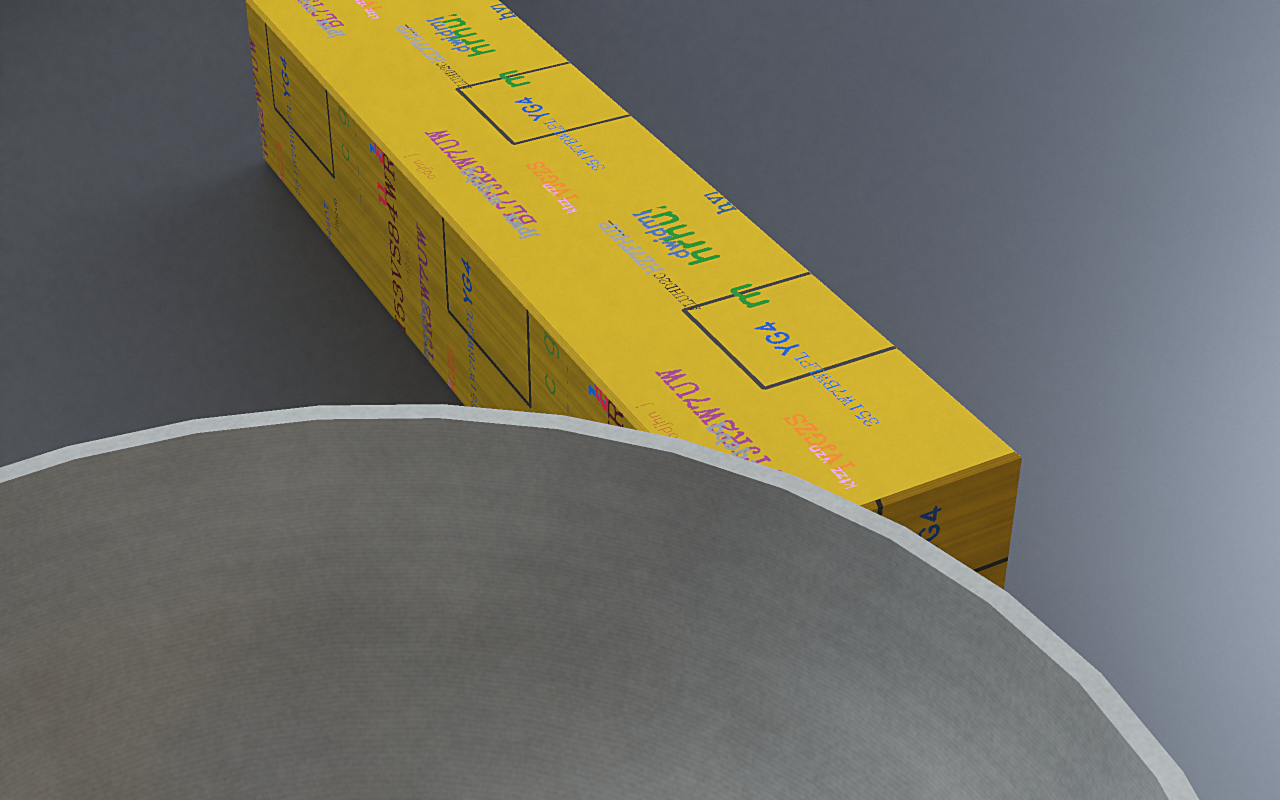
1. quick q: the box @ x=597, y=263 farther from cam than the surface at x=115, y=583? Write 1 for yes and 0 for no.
1
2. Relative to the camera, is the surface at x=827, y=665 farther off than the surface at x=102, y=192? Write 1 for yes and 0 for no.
0
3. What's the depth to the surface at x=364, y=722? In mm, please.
approx. 271 mm
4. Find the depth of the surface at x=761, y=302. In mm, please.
approx. 328 mm
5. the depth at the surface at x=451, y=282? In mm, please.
approx. 355 mm
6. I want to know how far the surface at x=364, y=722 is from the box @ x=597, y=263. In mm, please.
approx. 96 mm
